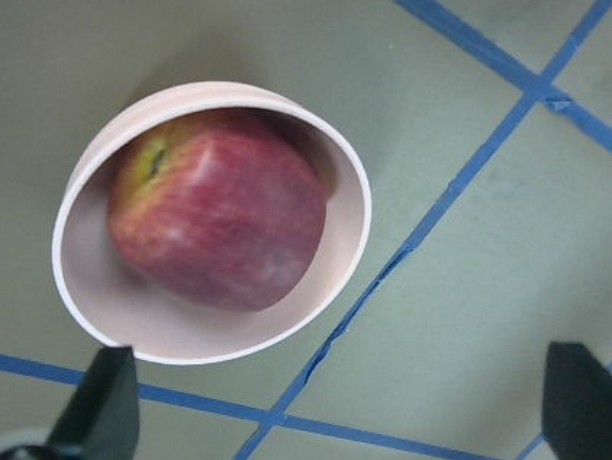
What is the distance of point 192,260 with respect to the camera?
0.231m

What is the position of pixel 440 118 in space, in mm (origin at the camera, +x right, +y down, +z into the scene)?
(62, -52, 316)

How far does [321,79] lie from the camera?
0.283 metres

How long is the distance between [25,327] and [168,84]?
13.4cm

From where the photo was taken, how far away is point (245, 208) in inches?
8.97

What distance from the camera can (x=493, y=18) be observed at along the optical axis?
29.3 cm

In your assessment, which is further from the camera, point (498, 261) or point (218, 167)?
point (498, 261)

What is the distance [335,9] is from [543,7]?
0.324 feet

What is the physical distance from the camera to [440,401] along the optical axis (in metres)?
0.450

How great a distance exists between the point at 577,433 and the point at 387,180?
0.208 m

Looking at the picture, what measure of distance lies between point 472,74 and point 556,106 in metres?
0.055

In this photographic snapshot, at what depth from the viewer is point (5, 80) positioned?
0.791 feet

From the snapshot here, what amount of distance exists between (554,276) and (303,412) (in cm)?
17.1

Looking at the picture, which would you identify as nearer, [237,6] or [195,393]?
[237,6]

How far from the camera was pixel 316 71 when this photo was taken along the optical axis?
281mm

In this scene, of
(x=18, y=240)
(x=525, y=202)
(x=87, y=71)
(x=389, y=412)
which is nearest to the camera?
(x=87, y=71)

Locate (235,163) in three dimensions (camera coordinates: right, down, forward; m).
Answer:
(-0.023, -0.022, 0.224)

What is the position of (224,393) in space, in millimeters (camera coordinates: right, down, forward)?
(-46, 91, 380)

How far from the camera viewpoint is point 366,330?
1.266 ft

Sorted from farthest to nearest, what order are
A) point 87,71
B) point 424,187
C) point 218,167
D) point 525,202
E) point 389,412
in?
point 389,412, point 525,202, point 424,187, point 87,71, point 218,167

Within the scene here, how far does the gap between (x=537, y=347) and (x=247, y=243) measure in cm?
28.5

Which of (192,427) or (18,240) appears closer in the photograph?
(18,240)

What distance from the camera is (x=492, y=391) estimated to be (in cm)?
46.3
